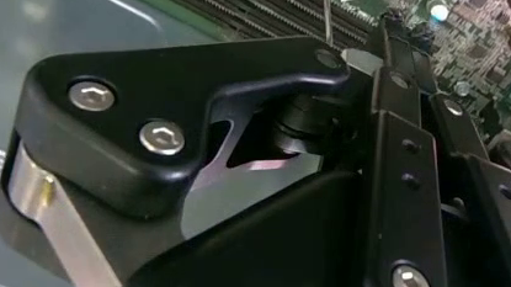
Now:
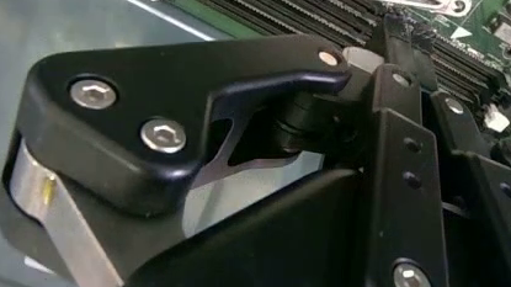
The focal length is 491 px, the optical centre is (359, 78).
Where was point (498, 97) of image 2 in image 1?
hidden
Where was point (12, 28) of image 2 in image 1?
out of view
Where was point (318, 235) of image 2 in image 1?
on the gripper
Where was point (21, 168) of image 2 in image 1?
on the gripper
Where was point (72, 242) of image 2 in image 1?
on the gripper
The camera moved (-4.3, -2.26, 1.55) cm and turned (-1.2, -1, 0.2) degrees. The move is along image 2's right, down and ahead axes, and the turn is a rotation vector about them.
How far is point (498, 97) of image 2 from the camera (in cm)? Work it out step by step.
Match in image 1: hidden, so can't triangulate
Depth ≈ 20.5 cm
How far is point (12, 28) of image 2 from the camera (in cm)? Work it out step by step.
Match in image 1: out of view, so can't triangulate
Depth ≈ 19.7 cm
